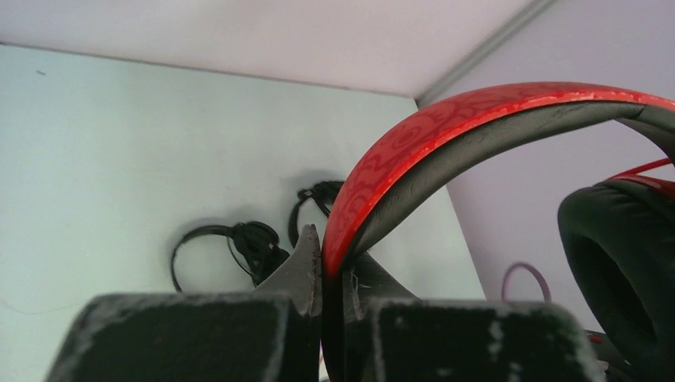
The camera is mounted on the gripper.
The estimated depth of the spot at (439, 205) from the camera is 885 mm.
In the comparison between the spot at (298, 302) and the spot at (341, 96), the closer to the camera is the spot at (298, 302).
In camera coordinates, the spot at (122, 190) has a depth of 519 mm.
